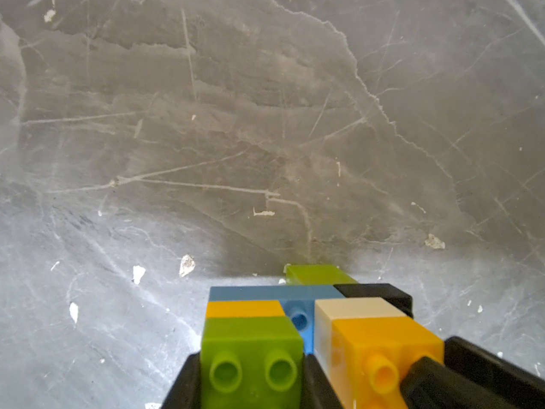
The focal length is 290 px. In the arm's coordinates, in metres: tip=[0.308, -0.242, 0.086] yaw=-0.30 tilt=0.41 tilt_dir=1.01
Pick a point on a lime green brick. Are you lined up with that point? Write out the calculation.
Lime green brick: at (250, 349)
Spot straight below the gripper: (245, 371)
Error right in the picture ≈ 0.000 m
Error up in the picture ≈ 0.013 m
Picture right, in the arm's axes = (cos(yaw), sin(yaw)) = (cos(-0.30), sin(-0.30)) = (0.955, -0.296)
Picture up, in the arm's axes = (-sin(yaw), cos(yaw)) = (0.296, 0.955)
Move = error right × picture right + error up × picture up = 0.000 × (0.955, -0.296) + 0.013 × (0.296, 0.955) = (0.004, 0.012) m
New position = tip + move = (0.308, -0.242) + (0.004, 0.012) = (0.312, -0.230) m
Distance to move = √(0.004² + 0.012²) = 0.013 m
Lined up (within 0.02 m)? 0.013 < 0.02, so yes
